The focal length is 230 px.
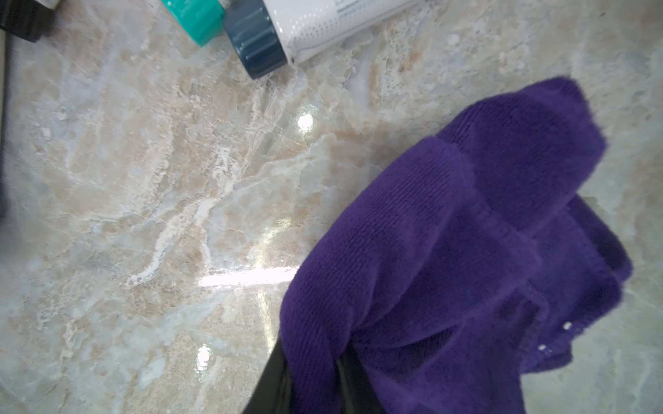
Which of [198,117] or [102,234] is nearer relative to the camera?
[198,117]

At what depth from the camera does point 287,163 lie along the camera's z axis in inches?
5.43

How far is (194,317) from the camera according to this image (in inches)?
6.61

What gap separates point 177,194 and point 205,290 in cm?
6.4

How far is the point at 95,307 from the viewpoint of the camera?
17.1 cm

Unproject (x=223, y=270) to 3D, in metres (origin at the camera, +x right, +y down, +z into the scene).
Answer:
(-0.066, 0.040, 0.157)

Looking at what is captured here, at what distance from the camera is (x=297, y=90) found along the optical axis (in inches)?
5.05

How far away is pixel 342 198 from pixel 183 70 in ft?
0.37

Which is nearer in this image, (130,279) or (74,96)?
(74,96)

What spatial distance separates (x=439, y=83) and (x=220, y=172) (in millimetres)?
132

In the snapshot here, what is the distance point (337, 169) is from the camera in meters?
0.14

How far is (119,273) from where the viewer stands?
0.16m

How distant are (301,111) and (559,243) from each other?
0.16 metres

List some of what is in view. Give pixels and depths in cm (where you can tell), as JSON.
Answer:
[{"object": "purple cloth", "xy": [448, 251]}, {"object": "teal cap", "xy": [195, 17], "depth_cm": 10.1}, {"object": "dark blue cap", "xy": [256, 40], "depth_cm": 9.8}, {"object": "white toothpaste tube", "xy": [341, 17], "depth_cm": 10.2}, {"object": "black cap", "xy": [21, 17]}]

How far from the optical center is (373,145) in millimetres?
132

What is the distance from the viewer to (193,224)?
151 millimetres

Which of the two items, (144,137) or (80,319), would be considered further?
(80,319)

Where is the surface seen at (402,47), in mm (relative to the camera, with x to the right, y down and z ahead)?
(42, -77, 120)
